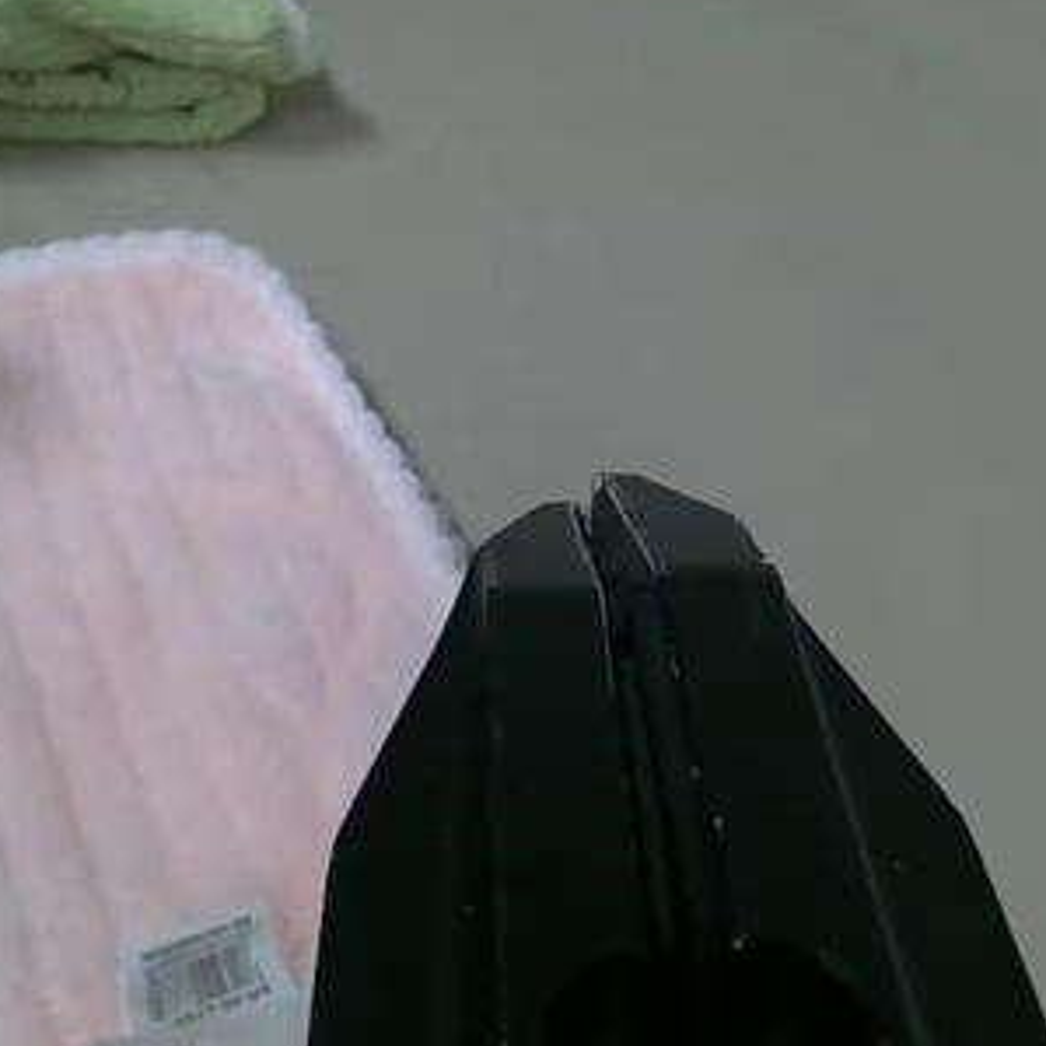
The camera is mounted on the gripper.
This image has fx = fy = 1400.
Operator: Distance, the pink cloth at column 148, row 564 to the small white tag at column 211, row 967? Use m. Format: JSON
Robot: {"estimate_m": 0.092}
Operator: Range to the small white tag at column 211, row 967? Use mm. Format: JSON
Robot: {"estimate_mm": 205}
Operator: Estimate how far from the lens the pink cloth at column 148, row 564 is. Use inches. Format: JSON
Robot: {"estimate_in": 10.8}
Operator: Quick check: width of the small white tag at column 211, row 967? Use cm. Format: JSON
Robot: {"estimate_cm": 1.3}
